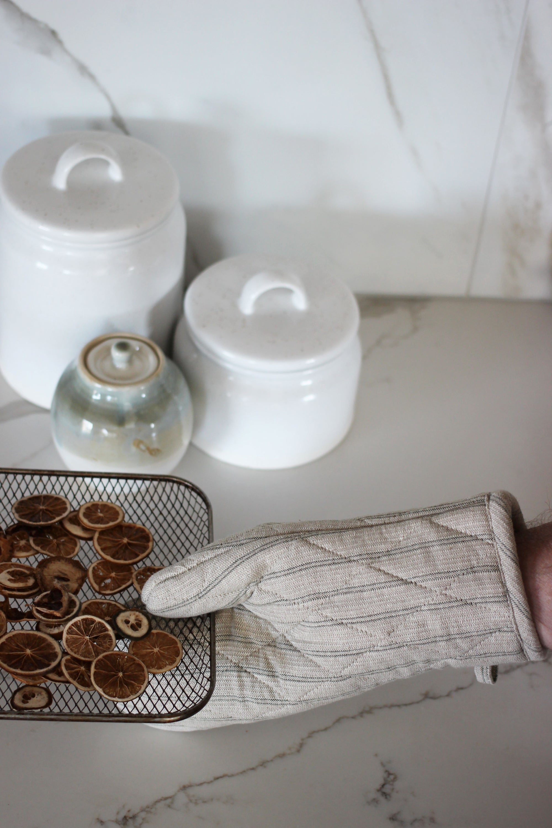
Does a 59 millimetres opening suffice to grasp the small white ceramic canister at (269, 361) across its width?
No.
What size is the canister lid at (269, 313) along its longest edge? In millimetres, please.
137 millimetres.
how long is the thing, the dried citrus slice at (124, 543)
In millimetres, please.
42 millimetres.
